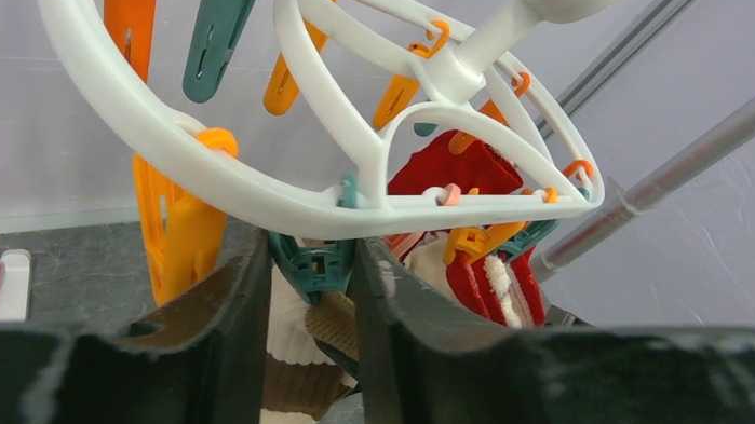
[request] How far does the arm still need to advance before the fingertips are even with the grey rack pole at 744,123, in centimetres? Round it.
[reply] 14
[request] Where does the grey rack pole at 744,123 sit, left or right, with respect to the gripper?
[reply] right
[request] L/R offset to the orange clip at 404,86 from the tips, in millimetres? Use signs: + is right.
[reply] 40
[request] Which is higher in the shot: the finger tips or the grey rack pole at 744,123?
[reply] the grey rack pole at 744,123
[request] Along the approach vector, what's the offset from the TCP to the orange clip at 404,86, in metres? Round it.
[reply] 0.08
